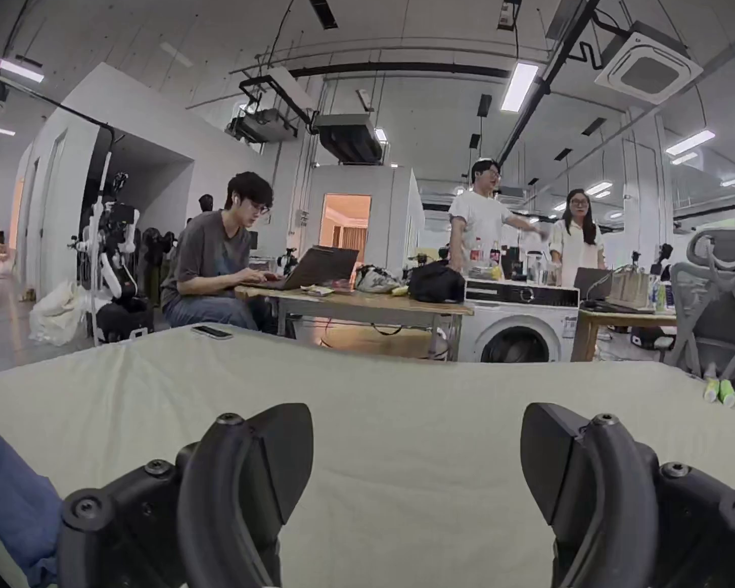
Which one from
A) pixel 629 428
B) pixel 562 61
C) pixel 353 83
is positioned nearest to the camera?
pixel 629 428

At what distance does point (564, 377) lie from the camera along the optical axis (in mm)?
743

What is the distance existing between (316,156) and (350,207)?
1.52 m

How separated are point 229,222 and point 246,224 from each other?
92 millimetres

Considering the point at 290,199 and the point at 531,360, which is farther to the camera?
the point at 290,199

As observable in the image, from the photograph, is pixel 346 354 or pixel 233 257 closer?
pixel 346 354

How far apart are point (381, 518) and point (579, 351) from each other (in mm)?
1355

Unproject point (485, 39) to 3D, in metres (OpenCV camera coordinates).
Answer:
(1.681, -4.014, 3.036)

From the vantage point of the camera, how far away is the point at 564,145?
6363 mm

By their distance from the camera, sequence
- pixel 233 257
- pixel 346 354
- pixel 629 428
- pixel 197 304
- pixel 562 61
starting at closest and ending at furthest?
pixel 629 428
pixel 346 354
pixel 197 304
pixel 233 257
pixel 562 61

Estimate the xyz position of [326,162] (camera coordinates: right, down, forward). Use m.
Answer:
(-1.085, -3.173, 6.552)

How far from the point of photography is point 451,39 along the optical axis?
3024 mm

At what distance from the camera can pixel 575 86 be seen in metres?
3.87

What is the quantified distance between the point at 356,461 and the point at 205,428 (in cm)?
26.3

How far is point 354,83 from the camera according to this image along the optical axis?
5471 millimetres

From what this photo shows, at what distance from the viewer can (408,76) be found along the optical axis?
16.556ft

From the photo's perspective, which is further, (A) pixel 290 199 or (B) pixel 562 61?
(A) pixel 290 199

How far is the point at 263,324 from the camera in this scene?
1.36 meters

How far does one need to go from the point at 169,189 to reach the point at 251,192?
4292mm

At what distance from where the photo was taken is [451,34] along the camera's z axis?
314.1cm

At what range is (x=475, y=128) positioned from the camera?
6.78m

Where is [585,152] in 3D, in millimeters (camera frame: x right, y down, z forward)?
(6102, -4041, 5886)

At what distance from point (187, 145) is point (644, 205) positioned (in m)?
8.94
